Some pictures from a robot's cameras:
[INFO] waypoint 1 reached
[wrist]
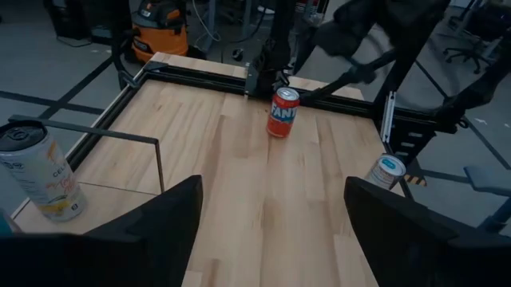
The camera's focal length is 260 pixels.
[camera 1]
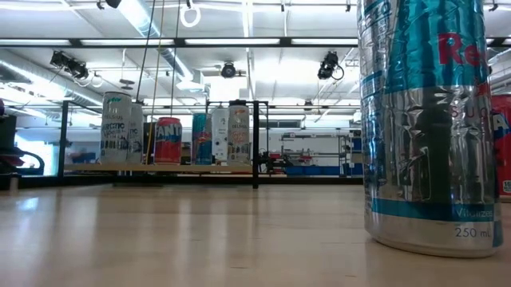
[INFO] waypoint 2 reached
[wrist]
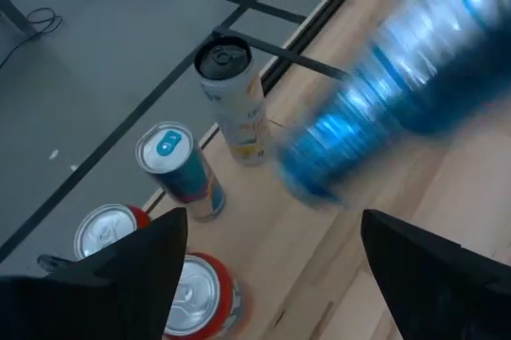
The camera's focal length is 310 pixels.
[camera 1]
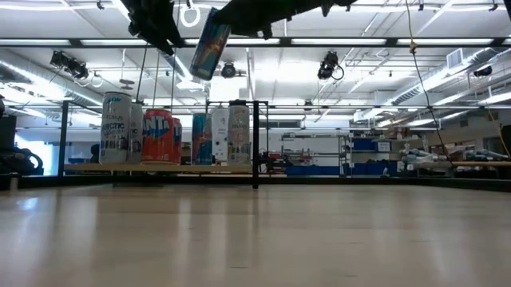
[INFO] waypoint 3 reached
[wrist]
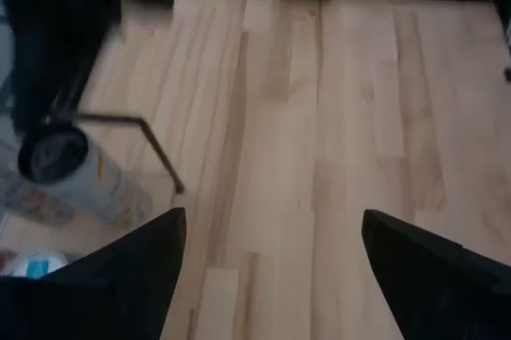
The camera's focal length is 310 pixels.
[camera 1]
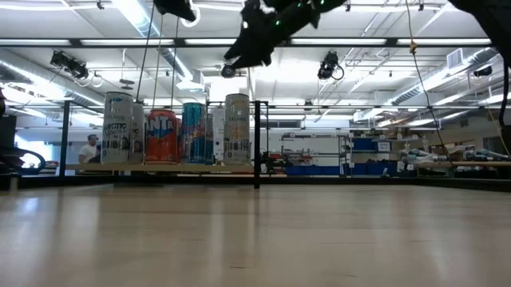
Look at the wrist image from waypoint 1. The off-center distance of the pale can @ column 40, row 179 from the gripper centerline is 28 centimetres to the left.
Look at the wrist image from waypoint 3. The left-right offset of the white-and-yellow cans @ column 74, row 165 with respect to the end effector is 15 centimetres to the left.
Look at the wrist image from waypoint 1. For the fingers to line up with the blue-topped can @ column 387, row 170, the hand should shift 22 centimetres to the right.
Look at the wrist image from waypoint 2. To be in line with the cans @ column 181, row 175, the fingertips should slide 7 centimetres to the left.
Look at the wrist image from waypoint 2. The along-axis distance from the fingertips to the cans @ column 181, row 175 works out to 15 centimetres.
